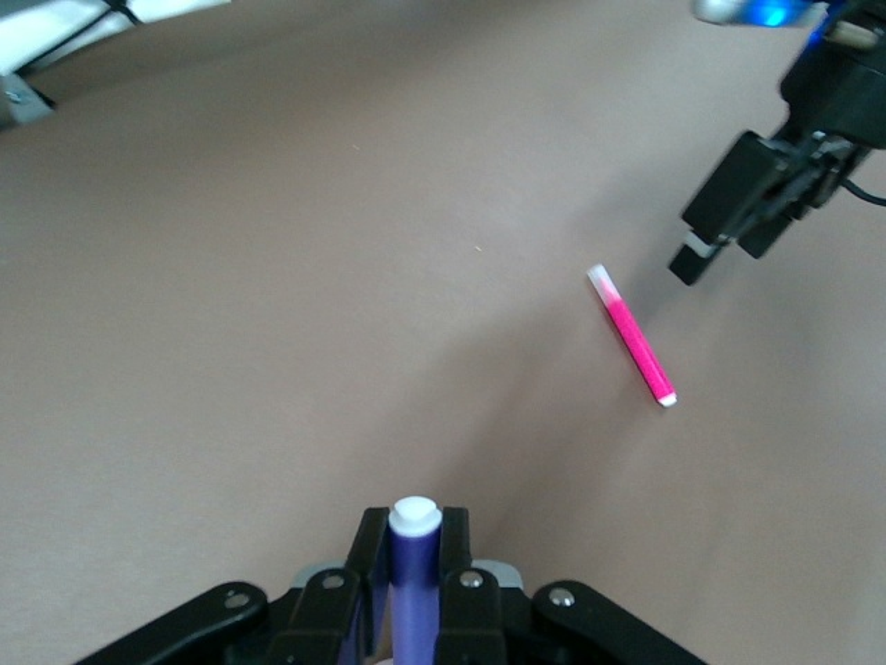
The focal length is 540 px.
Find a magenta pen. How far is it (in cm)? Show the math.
Location: (636, 338)
Opposite edges: (593, 266), (671, 405)
Size in pixels = √((671 − 593)² + (405 − 266)²) = 159 px
Real size ≈ 13.4 cm
Depth = focal length × real size / size in pixels = 540 × 13.4 / 159 = 45.5 cm
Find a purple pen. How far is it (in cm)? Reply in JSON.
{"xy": [411, 577], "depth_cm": 14.8}
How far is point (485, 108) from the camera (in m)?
0.512
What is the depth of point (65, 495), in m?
0.276
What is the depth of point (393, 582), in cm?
15.1
